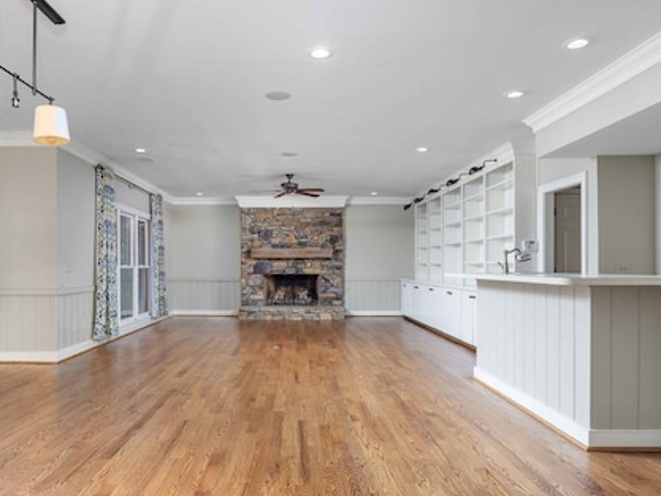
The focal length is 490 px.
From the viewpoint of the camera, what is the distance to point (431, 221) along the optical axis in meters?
9.15

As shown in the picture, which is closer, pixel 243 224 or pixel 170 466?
pixel 170 466

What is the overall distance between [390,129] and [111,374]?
3.77 metres

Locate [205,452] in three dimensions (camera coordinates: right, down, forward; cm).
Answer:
(-72, 117, 270)

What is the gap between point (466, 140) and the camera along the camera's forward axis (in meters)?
5.79

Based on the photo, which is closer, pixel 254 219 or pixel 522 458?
pixel 522 458

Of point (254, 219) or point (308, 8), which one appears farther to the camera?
point (254, 219)

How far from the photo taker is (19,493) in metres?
2.12

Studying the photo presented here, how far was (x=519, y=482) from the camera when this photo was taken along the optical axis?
2471 mm

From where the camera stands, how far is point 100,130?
16.5ft

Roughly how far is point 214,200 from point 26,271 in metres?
5.30

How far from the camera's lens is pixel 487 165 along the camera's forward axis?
6611 millimetres

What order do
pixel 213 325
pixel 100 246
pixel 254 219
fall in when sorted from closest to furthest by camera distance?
1. pixel 100 246
2. pixel 213 325
3. pixel 254 219

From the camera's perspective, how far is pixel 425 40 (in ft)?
10.5

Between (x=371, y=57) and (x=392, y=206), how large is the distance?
7042mm

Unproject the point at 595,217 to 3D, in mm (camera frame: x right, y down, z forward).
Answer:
(2538, -284, 5039)

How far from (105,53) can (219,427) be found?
2.60 m

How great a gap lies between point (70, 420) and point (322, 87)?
10.2 feet

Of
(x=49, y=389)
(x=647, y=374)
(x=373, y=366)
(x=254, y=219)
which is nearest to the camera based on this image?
(x=647, y=374)

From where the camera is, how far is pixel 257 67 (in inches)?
138

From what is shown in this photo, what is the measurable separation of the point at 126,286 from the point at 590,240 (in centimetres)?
644

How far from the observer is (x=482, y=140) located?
581cm

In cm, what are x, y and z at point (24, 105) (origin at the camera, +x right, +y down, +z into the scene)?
(-271, -127, 415)
